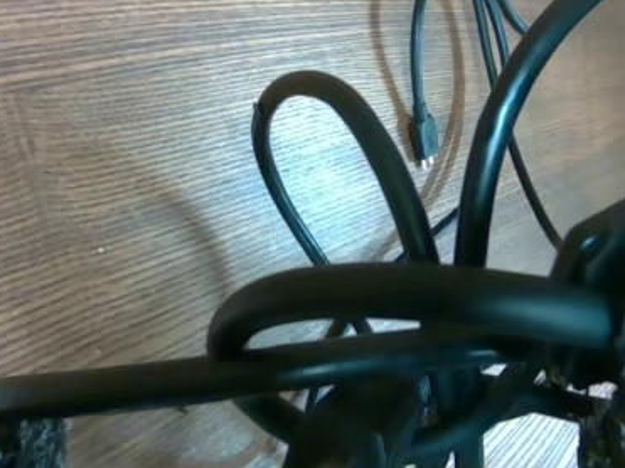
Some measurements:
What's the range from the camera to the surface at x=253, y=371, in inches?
3.0 in.
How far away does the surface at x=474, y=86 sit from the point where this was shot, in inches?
13.0 in.
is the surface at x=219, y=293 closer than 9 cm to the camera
No.
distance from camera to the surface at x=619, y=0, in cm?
50.2 cm.
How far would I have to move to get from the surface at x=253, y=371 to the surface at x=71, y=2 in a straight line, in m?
0.150 m.
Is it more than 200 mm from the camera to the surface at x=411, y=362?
No.
